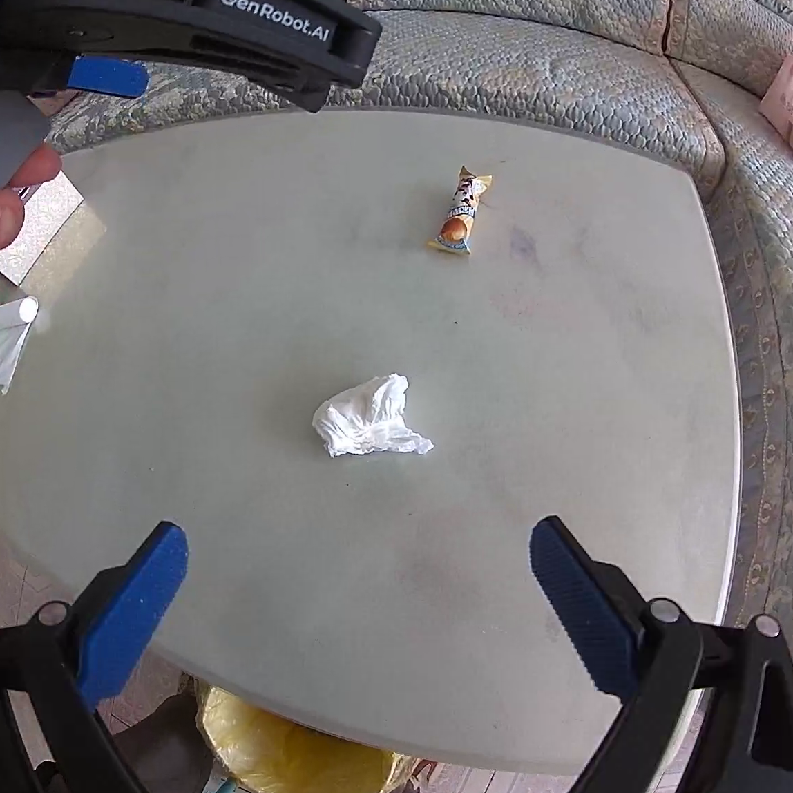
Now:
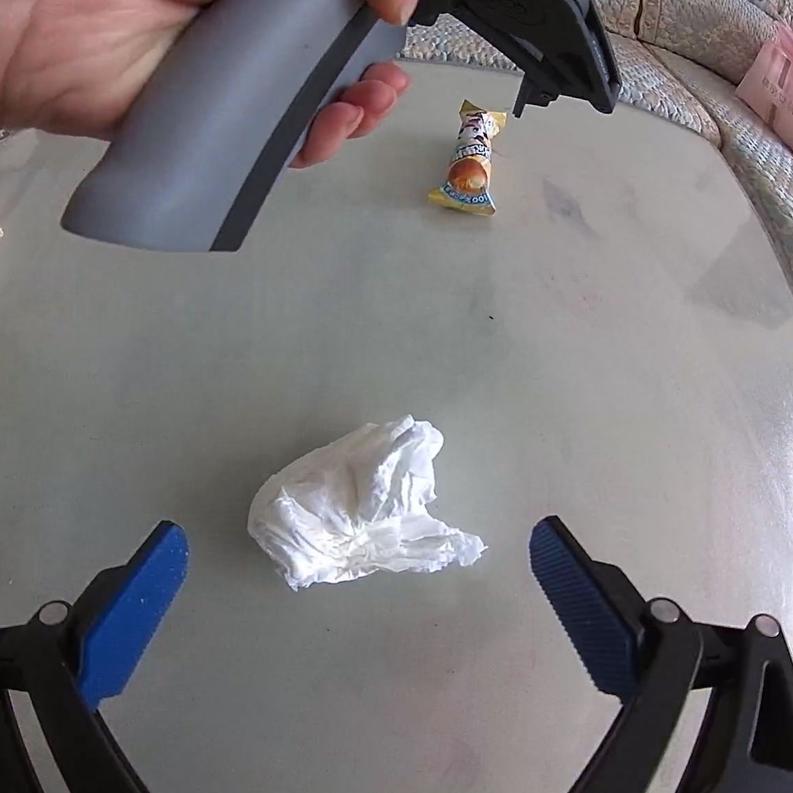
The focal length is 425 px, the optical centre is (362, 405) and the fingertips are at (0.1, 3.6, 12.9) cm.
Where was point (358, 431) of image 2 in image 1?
[370, 380]
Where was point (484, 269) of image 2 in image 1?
[456, 291]
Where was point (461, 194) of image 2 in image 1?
[448, 242]
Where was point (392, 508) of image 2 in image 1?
[382, 416]
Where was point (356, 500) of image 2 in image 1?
[365, 411]
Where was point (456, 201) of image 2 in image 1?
[445, 246]
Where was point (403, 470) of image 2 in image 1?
[386, 396]
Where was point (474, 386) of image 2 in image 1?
[437, 362]
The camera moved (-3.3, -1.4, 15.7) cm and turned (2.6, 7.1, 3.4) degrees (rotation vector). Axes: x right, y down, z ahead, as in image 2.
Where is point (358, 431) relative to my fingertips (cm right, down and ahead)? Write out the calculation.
Match in image 1: (370, 380)
Lens distortion: small
With the camera's turn undone = (370, 380) rotated by (-2.6, -7.1, -3.4) degrees = (316, 400)
Shift in x = 316 - 358 = -42 px
Pixels from centre = 316 - 362 = -46 px
Depth = (focal length * move right - pixels from centre * move ahead) / shift = (425 * (-3.3) - (-46) * 15.7) / (-42) = (-1402.5 - (-722.2)) / (-42) = -680.3 / (-42) = 16.2 cm
Right of the camera = (x - centre x) * depth / focal length = (358 - 362) * 16.2 / 425 = -0.2 cm
Down from the camera = (y - centre y) * depth / focal length = (431 - 405) * 16.2 / 425 = 1.0 cm
From the fingertips = (right, down, depth) - fingertips = (-0.2, 1.0, 16.2) - (0.1, 3.6, 12.9) = (-0.3, -2.6, 3.3) cm
Between the fingers? no
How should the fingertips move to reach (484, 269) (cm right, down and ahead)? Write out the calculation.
Match in image 1: (456, 291)
Lens distortion: small
With the camera's turn undone = (456, 291) rotated by (-2.6, -7.1, -3.4) degrees = (395, 310)
Shift in x = 395 - 484 = -89 px
Pixels from centre = 395 - 362 = 33 px
Depth = (focal length * move right - pixels from centre * move ahead) / shift = (425 * (-3.3) - 33 * 15.7) / (-89) = (-1402.5 - 518.1) / (-89) = -1920.6 / (-89) = 21.6 cm
Right of the camera ~ 6.6 cm
Down from the camera ~ -7.4 cm
From the fingertips = (right, down, depth) - fingertips = (6.6, -7.4, 21.6) - (0.1, 3.6, 12.9) = (6.5, -11.0, 8.7) cm
Between the fingers? no
